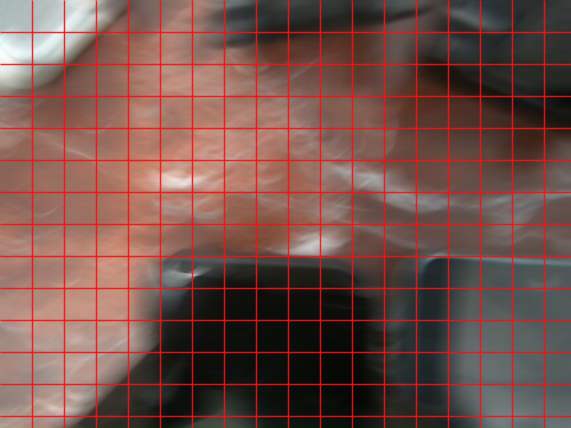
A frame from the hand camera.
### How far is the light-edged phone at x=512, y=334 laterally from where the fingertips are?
Right: 9 cm.

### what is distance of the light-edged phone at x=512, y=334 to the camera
8 cm.

